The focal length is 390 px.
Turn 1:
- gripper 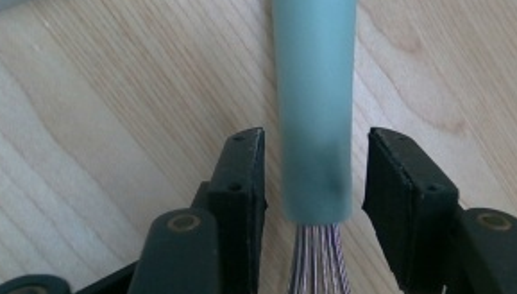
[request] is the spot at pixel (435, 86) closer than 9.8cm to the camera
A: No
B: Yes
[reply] A
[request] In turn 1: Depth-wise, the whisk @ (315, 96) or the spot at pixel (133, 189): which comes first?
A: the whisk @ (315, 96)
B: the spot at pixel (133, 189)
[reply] A
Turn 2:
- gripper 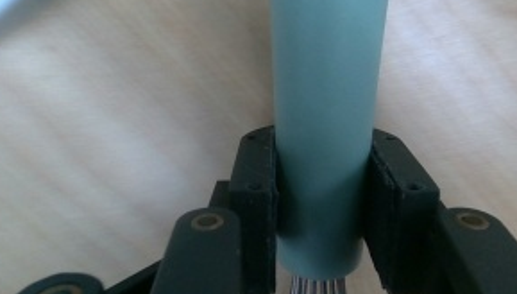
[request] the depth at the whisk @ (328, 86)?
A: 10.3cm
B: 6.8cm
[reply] B
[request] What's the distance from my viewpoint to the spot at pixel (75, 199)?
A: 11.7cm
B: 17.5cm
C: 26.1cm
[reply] A
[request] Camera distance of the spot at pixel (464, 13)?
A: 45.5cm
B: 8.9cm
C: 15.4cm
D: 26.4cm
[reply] B
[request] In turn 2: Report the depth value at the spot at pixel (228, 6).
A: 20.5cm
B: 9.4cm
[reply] B
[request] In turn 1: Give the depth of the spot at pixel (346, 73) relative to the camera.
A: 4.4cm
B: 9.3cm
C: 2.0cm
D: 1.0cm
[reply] B
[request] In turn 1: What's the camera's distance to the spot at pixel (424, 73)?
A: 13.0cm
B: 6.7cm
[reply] A
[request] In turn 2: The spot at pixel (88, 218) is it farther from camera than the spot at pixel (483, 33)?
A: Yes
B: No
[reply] A
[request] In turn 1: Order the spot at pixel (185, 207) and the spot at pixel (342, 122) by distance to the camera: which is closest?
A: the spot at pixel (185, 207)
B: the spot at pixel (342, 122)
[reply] B
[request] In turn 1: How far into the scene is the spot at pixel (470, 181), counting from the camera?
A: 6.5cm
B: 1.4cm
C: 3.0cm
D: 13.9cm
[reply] D
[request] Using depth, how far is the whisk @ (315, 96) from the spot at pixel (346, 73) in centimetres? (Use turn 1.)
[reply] 1.0cm.
